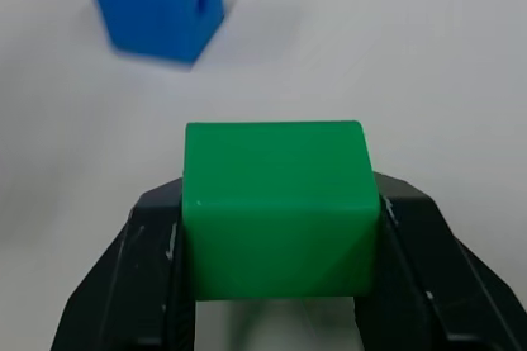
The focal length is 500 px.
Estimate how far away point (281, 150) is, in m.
0.080
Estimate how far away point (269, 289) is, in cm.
8.0
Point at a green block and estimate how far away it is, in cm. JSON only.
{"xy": [283, 198], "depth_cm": 7.3}
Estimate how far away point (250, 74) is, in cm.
14.9
